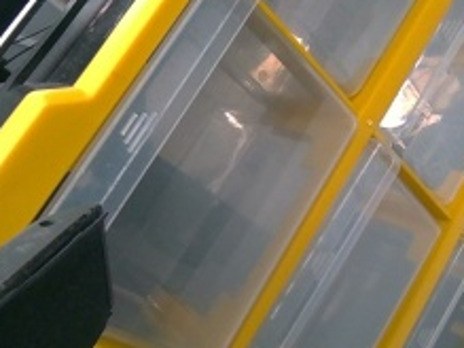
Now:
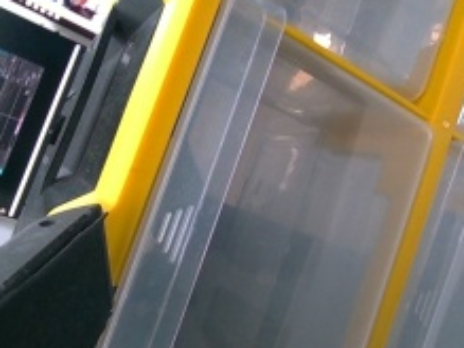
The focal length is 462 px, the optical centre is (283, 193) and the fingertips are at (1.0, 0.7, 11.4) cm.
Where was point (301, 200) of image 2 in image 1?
[234, 163]
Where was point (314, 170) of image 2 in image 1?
[250, 140]
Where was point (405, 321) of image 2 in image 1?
[300, 275]
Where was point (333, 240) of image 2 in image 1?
[256, 200]
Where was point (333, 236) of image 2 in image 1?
[256, 197]
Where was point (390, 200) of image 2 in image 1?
[312, 170]
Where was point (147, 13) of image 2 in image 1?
out of view
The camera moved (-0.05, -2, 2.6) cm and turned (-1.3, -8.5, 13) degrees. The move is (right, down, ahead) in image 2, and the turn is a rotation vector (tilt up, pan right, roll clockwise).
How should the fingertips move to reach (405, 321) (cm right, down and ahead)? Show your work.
In image 1: (300, 275)
Lens distortion: small
Without the rotation = (300, 275) rotated by (1.3, 8.5, -13) degrees = (386, 252)
Disparity in y = 252 - 321 = -69 px
Pixels from centre = 252 - 193 = 59 px
Depth = (focal length * move down - pixels from centre * move ahead) / disparity = (462 * (-2) - 59 * 2.6) / (-69) = (-924 - 153.4) / (-69) = -1077.4 / (-69) = 15.6 cm
Right of the camera = (x - centre x) * depth / focal length = (405 - 283) * 15.6 / 462 = 4.1 cm
Down from the camera = (y - centre y) * depth / focal length = (321 - 193) * 15.6 / 462 = 4.3 cm
From the fingertips = (right, down, depth) - fingertips = (4.1, 4.3, 15.6) - (1.0, 0.7, 11.4) = (3.1, 3.6, 4.2) cm
Would closing now pinch that exact spot? no
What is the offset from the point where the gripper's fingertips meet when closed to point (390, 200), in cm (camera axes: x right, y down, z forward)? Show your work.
In image 1: (312, 170)
Lens distortion: small
Without the rotation = (312, 170) rotated by (1.3, 8.5, -13) degrees = (374, 145)
Disparity in y = 145 - 200 = -55 px
Pixels from centre = 145 - 193 = -48 px
Depth = (focal length * move down - pixels from centre * move ahead) / disparity = (462 * (-2) - (-48) * 2.6) / (-55) = (-924 - (-124.8)) / (-55) = -799.2 / (-55) = 14.5 cm
Right of the camera = (x - centre x) * depth / focal length = (390 - 283) * 14.5 / 462 = 3.4 cm
Down from the camera = (y - centre y) * depth / focal length = (200 - 193) * 14.5 / 462 = 0.2 cm
From the fingertips = (right, down, depth) - fingertips = (3.4, 0.2, 14.5) - (1.0, 0.7, 11.4) = (2.4, -0.5, 3.1) cm
Would closing now pinch that exact spot? no
